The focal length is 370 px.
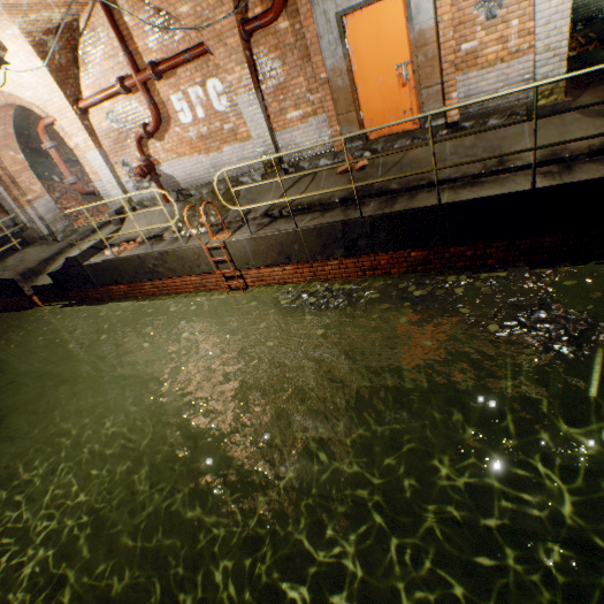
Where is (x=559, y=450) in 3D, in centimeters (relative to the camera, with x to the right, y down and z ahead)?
(479, 276, 676)

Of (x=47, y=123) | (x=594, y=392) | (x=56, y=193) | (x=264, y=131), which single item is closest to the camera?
(x=594, y=392)

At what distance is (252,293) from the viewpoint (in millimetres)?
8269

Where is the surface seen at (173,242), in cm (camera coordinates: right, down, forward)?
(-301, -139, 865)

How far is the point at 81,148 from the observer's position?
33.4 feet

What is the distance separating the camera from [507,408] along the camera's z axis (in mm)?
7450

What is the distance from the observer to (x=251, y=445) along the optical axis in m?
9.38

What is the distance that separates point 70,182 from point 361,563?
39.9ft

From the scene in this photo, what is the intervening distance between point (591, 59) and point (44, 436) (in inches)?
814

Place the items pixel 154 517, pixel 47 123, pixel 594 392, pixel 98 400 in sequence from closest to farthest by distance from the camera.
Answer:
pixel 594 392 < pixel 154 517 < pixel 47 123 < pixel 98 400

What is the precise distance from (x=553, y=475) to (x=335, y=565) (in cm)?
436

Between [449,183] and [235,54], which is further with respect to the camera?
[235,54]

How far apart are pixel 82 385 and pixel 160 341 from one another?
5275 mm

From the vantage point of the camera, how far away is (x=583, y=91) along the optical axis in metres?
7.65

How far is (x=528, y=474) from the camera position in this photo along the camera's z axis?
6.75m

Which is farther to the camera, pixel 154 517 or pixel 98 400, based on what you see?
pixel 98 400

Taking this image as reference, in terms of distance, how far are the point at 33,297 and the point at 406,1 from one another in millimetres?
12462

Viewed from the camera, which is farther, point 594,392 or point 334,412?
point 334,412

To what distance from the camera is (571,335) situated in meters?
6.30

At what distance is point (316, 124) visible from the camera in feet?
25.7

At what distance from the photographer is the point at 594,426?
6734 millimetres

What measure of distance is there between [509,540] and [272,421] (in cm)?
555

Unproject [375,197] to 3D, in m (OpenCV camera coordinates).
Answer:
(1.36, -1.93, 6.82)
